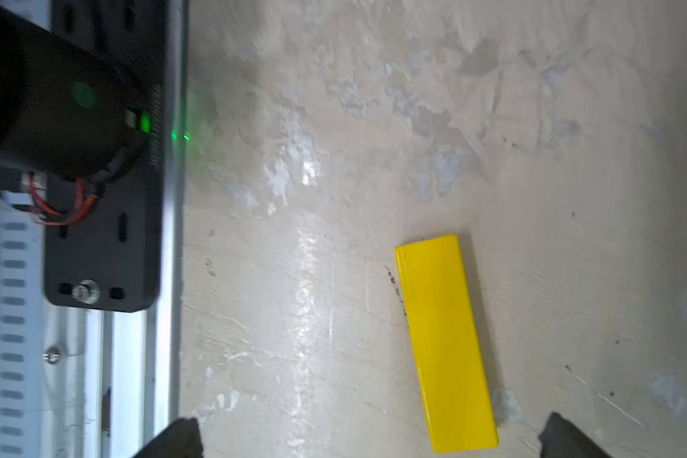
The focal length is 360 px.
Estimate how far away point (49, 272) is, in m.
0.192
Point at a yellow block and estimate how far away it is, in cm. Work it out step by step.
Pixel: (432, 275)
Edge pixels: (414, 352), (477, 340)
Span in pixels = √((477 - 414)² + (352 - 340)²) = 64 px
True span ≈ 2.9 cm
Depth = focal length · true span / span in pixels = 360 · 2.9 / 64 = 16.3 cm
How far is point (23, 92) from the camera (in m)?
0.136
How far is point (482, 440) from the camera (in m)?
0.164
